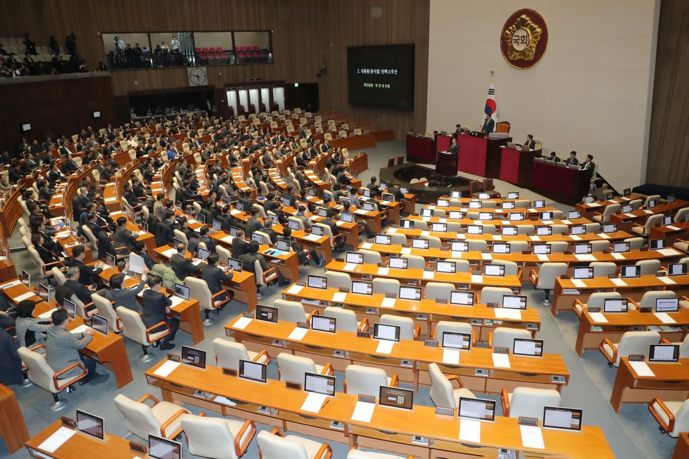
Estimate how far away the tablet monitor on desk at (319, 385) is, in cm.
560.9
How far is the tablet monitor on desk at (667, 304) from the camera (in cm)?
754.3
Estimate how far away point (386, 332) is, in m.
6.805
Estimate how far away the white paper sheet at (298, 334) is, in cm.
703.9
